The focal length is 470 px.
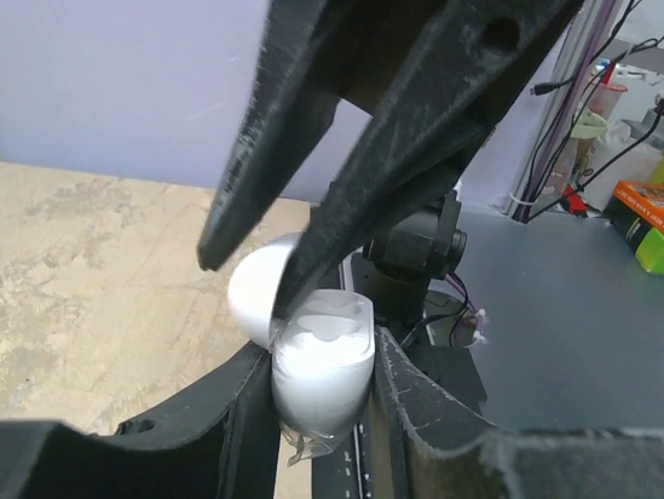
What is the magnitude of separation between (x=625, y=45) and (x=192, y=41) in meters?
0.583

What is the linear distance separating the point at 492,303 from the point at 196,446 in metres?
0.532

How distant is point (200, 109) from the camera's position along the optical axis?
0.665 metres

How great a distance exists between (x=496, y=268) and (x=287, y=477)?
1.292 ft

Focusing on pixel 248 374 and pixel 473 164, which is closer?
pixel 248 374

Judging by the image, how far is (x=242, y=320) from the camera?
4.25 inches

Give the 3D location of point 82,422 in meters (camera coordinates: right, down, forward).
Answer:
(-0.187, 0.129, 0.356)

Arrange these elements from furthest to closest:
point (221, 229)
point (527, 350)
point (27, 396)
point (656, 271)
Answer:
point (656, 271)
point (527, 350)
point (27, 396)
point (221, 229)

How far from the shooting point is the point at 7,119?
667 millimetres

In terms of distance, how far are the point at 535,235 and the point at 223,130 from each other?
19.25 inches

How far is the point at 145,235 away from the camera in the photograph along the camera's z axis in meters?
0.564

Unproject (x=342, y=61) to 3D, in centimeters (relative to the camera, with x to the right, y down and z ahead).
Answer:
(0.3, -5.2, 13.2)

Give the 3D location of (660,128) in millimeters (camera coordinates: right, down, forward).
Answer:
(556, -204, 771)

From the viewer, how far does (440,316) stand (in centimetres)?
50.3

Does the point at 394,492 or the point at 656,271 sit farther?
the point at 656,271

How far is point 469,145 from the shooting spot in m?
0.132

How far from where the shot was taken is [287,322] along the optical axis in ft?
0.377

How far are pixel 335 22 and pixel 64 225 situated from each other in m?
0.542

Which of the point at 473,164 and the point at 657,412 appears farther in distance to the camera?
the point at 473,164

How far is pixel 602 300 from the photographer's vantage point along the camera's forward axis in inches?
23.21

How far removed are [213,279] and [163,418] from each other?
17.82 inches

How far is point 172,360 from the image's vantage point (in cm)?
41.7

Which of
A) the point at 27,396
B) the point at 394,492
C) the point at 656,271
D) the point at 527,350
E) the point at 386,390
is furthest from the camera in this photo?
the point at 656,271
